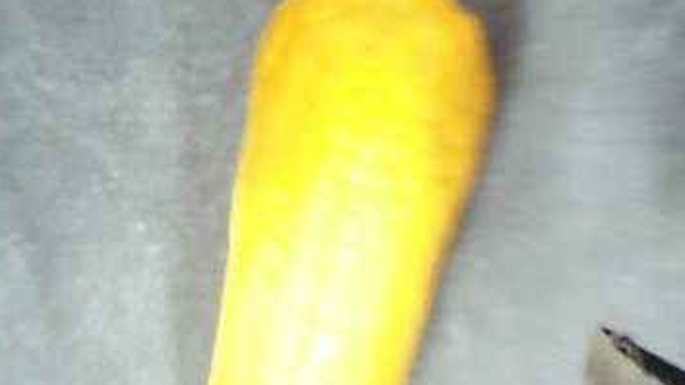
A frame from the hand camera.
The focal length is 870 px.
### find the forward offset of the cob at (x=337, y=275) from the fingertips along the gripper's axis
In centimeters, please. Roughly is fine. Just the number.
3

